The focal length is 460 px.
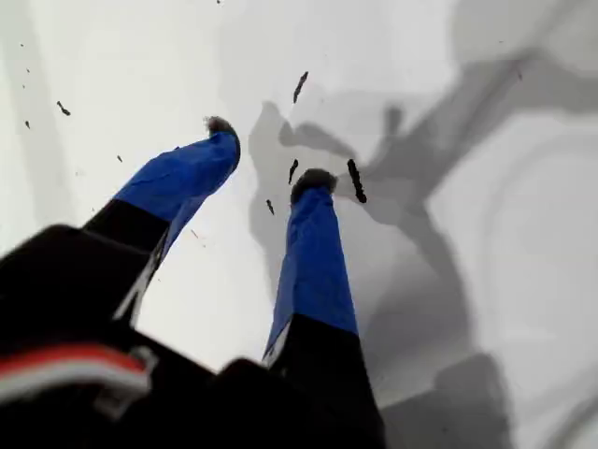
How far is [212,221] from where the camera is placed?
218 millimetres

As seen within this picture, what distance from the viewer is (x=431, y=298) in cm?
17.2

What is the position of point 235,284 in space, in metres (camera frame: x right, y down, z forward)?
(-0.029, 0.029, 0.220)

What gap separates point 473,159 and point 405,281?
0.170 feet

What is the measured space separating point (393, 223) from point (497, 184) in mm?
38

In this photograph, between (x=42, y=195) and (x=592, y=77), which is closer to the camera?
(x=592, y=77)

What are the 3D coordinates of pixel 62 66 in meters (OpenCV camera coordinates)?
(-0.123, -0.083, 0.243)

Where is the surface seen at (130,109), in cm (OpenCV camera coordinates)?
(-8.1, -5.6, 22.5)

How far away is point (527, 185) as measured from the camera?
146 millimetres

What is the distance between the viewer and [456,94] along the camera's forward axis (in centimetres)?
15.0

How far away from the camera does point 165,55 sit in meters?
0.207

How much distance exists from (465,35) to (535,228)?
0.065 metres

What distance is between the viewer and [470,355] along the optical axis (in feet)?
0.557

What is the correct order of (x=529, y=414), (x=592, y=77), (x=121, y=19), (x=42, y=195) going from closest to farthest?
1. (x=592, y=77)
2. (x=529, y=414)
3. (x=121, y=19)
4. (x=42, y=195)

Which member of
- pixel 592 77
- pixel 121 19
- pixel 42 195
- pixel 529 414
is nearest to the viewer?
pixel 592 77

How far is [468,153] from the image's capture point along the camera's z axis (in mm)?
153

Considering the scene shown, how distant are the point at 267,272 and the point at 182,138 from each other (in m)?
0.073

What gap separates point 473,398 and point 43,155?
256 mm

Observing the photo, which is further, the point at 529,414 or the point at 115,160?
the point at 115,160

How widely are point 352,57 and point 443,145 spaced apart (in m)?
0.045

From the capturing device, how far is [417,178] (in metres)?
0.163

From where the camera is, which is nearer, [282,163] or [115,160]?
[282,163]

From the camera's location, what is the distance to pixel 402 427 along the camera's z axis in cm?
19.2
